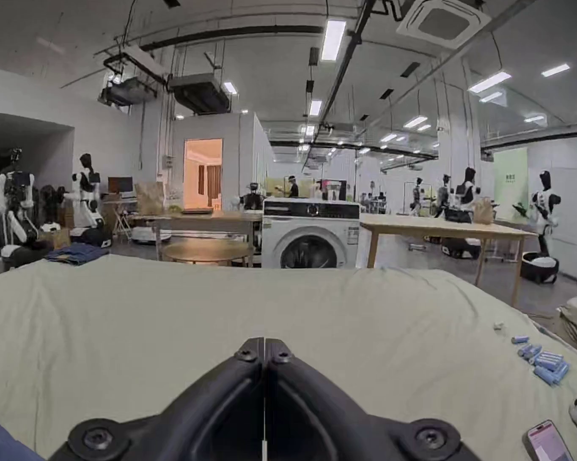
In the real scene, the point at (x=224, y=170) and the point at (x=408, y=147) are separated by 6.49 m, point to point.
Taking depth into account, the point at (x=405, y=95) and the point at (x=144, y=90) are 7.44 m apart.
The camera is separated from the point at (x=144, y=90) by 4.43 m.
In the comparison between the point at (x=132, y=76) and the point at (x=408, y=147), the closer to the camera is the point at (x=132, y=76).
